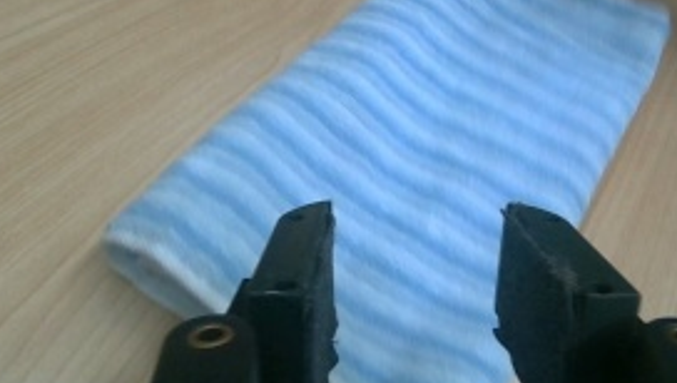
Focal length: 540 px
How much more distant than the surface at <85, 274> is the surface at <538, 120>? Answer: 0.083 m
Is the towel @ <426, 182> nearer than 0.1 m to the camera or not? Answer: no
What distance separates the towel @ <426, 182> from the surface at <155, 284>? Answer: 0.118 m
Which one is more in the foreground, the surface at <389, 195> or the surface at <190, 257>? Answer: the surface at <190, 257>
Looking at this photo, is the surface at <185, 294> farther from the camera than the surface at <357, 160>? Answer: no
